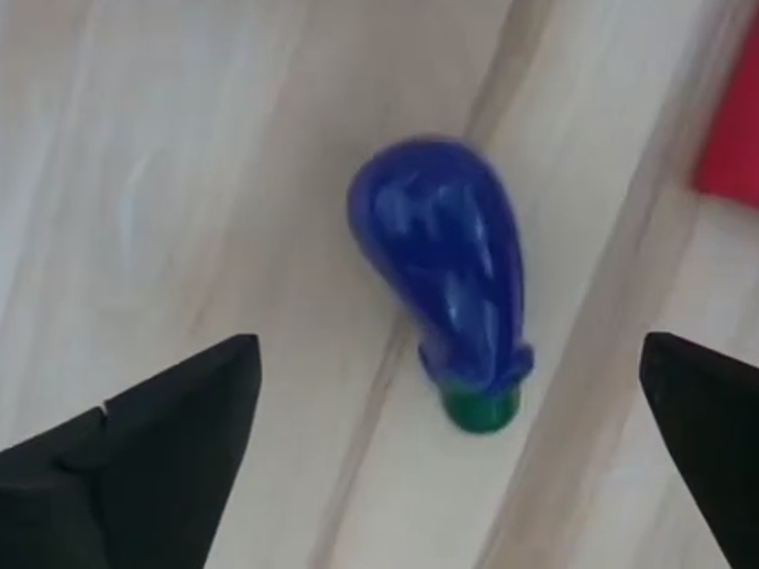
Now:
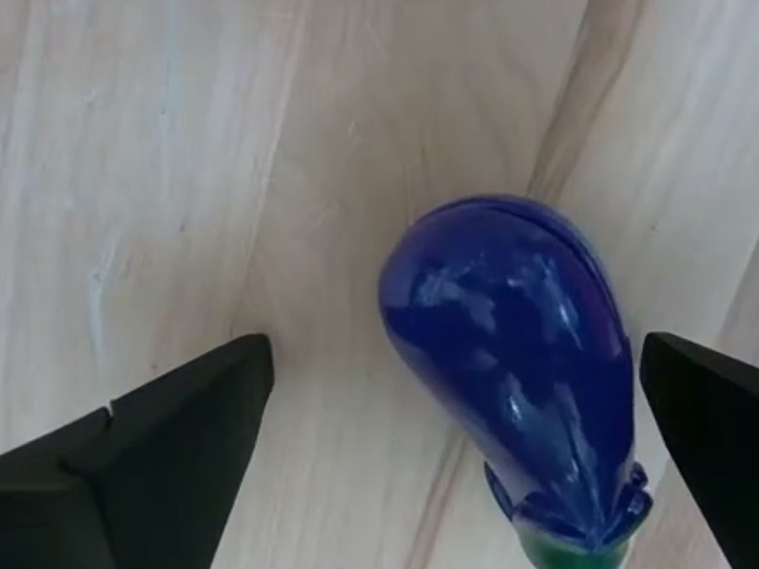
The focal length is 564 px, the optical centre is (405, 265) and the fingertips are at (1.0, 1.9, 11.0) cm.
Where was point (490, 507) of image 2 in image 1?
[421, 390]
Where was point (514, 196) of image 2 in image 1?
[446, 138]
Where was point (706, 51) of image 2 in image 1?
[593, 45]
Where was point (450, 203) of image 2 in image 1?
[399, 142]
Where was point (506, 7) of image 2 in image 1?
[450, 10]
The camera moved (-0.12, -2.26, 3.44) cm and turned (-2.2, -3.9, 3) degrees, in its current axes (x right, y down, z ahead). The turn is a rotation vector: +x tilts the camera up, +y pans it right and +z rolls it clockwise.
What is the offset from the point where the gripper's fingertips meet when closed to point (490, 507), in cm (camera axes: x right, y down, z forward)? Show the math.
In image 1: (421, 390)
Lens distortion: small
Corrected for the turn = (421, 390) rotated by (2.2, 3.9, -3) degrees = (465, 366)
Shift in y = 366 − 507 = -141 px
Pixels from centre = 366 − 265 = 101 px
Depth = (focal length × move down − pixels from centre × move ahead) / shift = (564 × (-2.26) − 101 × 3.44) / (-141) = (-1274.64 − 347.44) / (-141) = -1622.08 / (-141) = 11.5 cm
Right of the camera = (x − centre x) × depth / focal length = (490 − 405) × 11.5 / 564 = 1.7 cm
Down from the camera = (y − centre y) × depth / focal length = (507 − 265) × 11.5 / 564 = 4.9 cm
From the fingertips = (right, down, depth) − fingertips = (1.7, 4.9, 11.5) − (1.0, 1.9, 11.0) = (0.7, 3.0, 0.5) cm
Is that point where the fingertips would close? no
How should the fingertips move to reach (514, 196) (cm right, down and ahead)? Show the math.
In image 1: (446, 138)
Lens distortion: small
Corrected for the turn = (446, 138) rotated by (2.2, 3.9, -3) degrees = (478, 111)
Shift in y = 111 − 196 = -85 px
Pixels from centre = 111 − 265 = -154 px
Depth = (focal length × move down − pixels from centre × move ahead) / shift = (564 × (-2.26) − (-154) × 3.44) / (-85) = (-1274.64 − (-529.76)) / (-85) = -744.88 / (-85) = 8.8 cm
Right of the camera = (x − centre x) × depth / focal length = (514 − 405) × 8.8 / 564 = 1.7 cm
Down from the camera = (y − centre y) × depth / focal length = (196 − 265) × 8.8 / 564 = -1.1 cm
From the fingertips = (right, down, depth) − fingertips = (1.7, -1.1, 8.8) − (1.0, 1.9, 11.0) = (0.7, -3.0, -2.2) cm
Is that point where the fingertips would close? no
